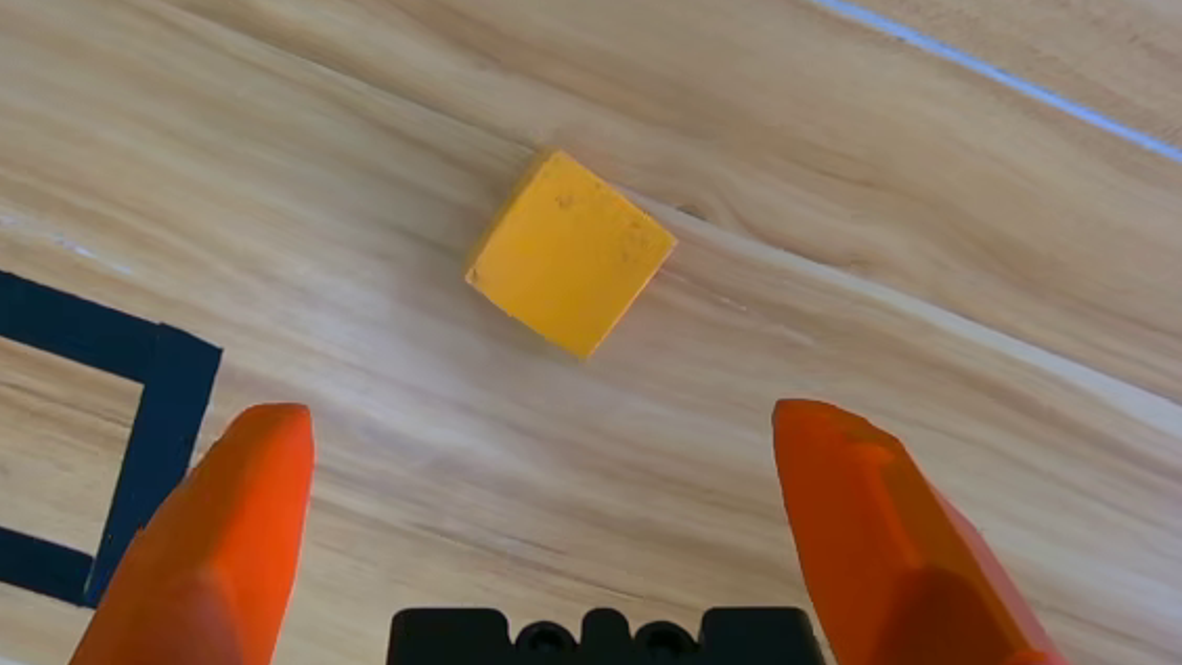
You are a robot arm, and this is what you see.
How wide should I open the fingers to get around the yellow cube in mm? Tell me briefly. Looks like 40 mm.
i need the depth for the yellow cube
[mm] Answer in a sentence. The depth is 204 mm.
